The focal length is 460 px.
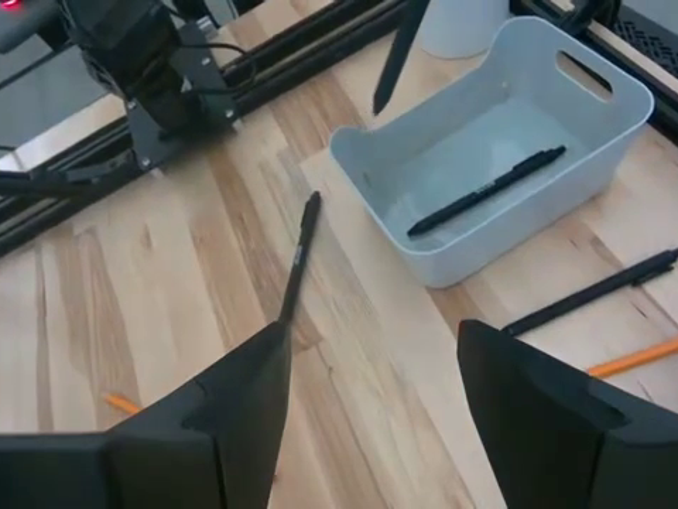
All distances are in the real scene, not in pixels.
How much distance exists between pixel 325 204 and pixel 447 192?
0.112 metres

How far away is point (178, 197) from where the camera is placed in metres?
0.494

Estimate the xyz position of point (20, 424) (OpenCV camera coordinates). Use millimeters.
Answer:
(-298, 159, 419)

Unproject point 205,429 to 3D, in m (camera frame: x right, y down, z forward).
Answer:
(-0.017, 0.023, 0.059)

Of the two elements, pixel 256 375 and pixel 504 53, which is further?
pixel 504 53

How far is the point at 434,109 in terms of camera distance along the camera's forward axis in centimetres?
39.3

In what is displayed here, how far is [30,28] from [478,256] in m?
0.717

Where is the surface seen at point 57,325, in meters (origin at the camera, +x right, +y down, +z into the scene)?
(-0.288, 0.073, 0.461)

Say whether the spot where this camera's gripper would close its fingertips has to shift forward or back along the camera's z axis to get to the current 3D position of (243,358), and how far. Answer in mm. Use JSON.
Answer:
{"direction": "back", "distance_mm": 25}

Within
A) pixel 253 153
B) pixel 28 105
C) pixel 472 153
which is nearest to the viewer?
pixel 472 153

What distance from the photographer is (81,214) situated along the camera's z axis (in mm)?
528

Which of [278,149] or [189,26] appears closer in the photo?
[278,149]

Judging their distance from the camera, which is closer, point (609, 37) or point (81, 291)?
point (609, 37)

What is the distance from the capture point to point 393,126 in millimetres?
385

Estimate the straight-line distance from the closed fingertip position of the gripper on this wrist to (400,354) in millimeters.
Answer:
250

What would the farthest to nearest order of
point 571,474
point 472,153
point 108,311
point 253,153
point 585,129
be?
point 253,153
point 108,311
point 472,153
point 585,129
point 571,474

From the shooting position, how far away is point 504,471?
85mm

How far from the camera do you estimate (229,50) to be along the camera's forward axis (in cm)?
56.3

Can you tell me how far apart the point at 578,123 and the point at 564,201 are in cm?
8.6

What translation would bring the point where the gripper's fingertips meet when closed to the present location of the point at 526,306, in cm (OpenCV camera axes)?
(12.9, 1.9, 23.0)

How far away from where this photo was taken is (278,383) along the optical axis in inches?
3.64

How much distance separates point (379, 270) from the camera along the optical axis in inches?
15.22

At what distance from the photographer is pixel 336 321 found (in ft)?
1.235

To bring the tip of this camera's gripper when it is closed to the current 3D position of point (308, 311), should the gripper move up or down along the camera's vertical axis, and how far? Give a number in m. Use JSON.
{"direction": "down", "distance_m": 0.029}

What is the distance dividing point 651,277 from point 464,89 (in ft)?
0.674

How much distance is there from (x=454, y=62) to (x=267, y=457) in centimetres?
46.8

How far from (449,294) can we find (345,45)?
0.314m
